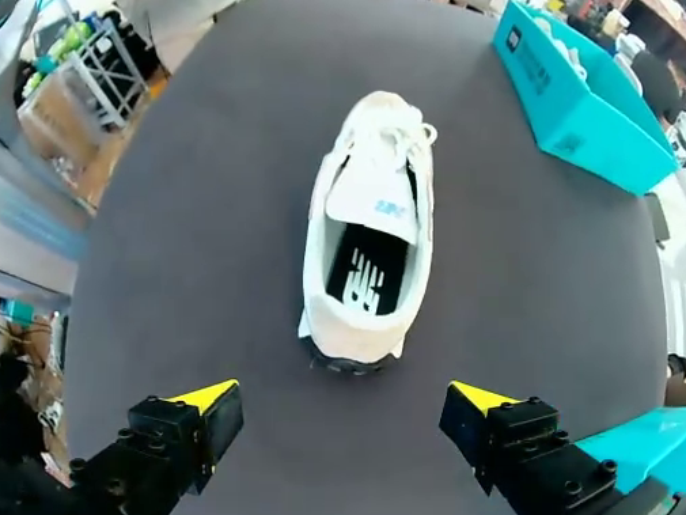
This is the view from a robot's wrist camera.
[INFO] estimated depth of the surface at (230, 133): 0.335 meters.
[INFO] which farther the surface at (205, 275) vs the surface at (231, 127): The surface at (231, 127).
[INFO] measured depth of the surface at (493, 205): 0.303 meters.
